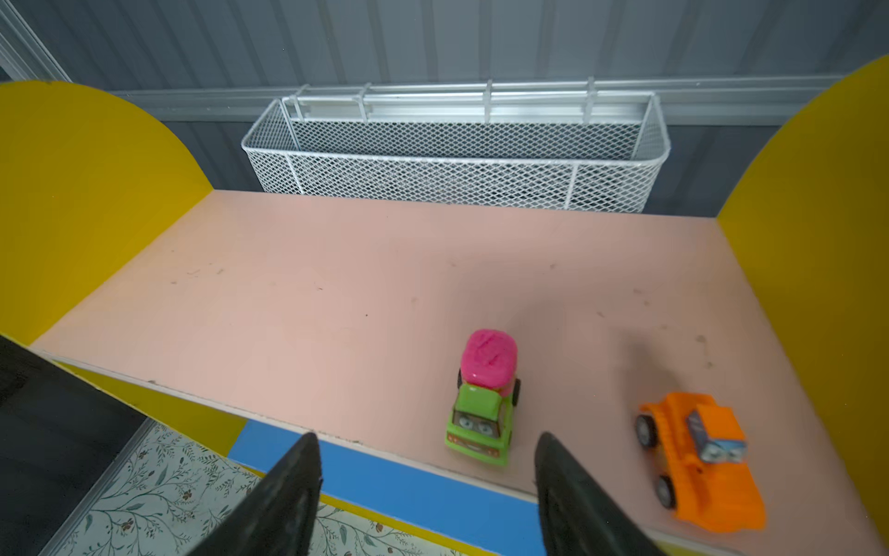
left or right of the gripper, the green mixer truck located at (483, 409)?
Hmm, right.

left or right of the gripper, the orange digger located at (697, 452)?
Hmm, right.

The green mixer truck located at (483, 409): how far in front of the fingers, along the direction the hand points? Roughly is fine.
3 cm.

